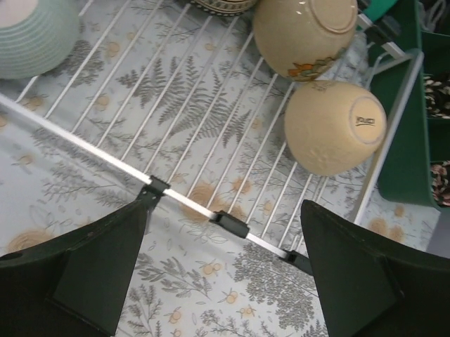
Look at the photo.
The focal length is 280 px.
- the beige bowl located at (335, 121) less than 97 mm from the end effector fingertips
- no
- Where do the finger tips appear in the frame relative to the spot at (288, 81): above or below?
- The finger tips appear below the spot at (288, 81) in the frame.
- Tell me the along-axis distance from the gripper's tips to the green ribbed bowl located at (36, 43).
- Roughly 0.123 m.
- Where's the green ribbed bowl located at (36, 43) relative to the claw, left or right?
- Left, that's it.
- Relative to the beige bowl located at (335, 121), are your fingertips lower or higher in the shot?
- In the shot, the fingertips appear lower than the beige bowl located at (335, 121).
